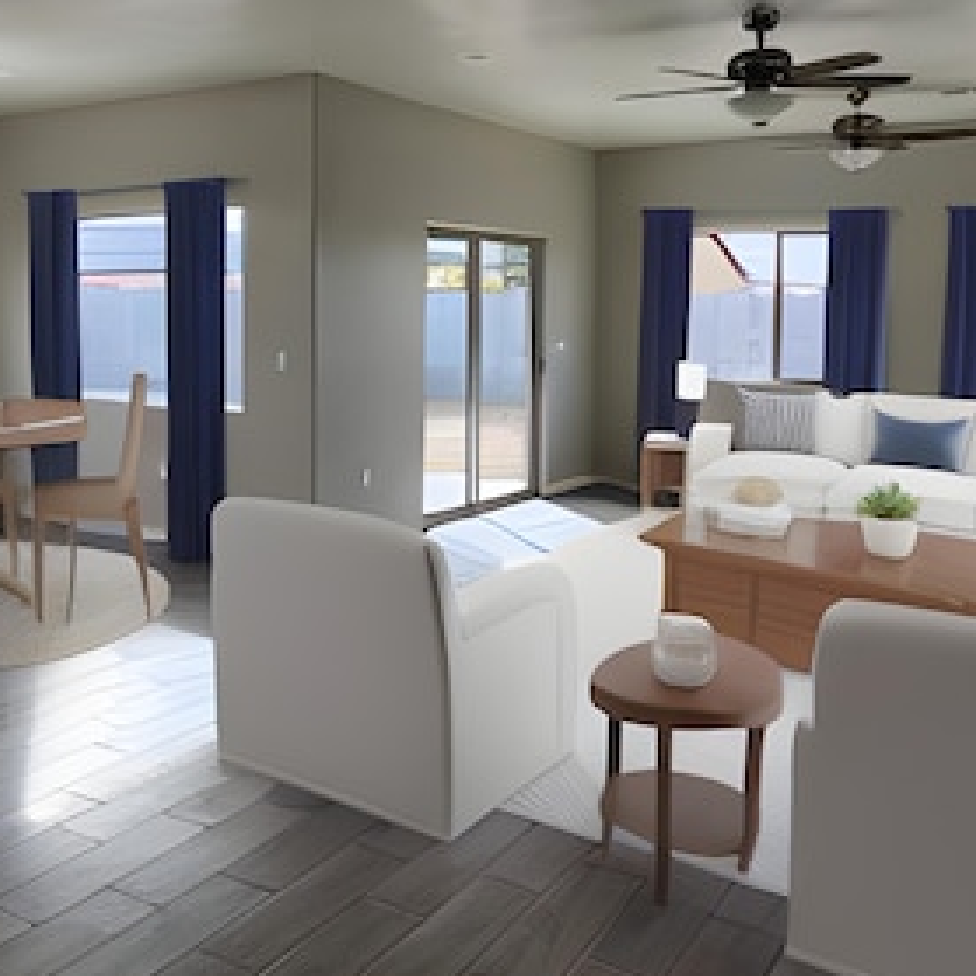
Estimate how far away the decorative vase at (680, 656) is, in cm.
298.0
